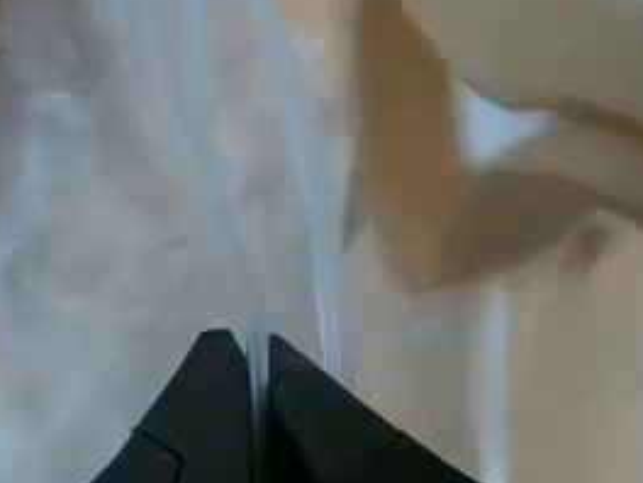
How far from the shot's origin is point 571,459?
0.197 meters

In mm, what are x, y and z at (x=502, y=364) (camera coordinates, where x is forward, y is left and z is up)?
(198, -42, -29)

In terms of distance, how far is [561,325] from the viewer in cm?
20.6

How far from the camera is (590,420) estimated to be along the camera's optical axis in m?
0.201

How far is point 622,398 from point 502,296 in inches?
1.46

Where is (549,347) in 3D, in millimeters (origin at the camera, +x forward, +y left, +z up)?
(203, -53, -25)

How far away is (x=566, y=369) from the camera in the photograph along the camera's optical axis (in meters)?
0.203

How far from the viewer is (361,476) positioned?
0.068 m

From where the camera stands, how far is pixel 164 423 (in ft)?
0.244

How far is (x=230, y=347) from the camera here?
98 mm

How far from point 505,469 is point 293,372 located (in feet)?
0.379

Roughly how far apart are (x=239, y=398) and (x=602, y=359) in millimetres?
146

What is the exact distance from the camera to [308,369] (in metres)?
0.092

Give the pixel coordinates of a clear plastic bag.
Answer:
(69, 225)
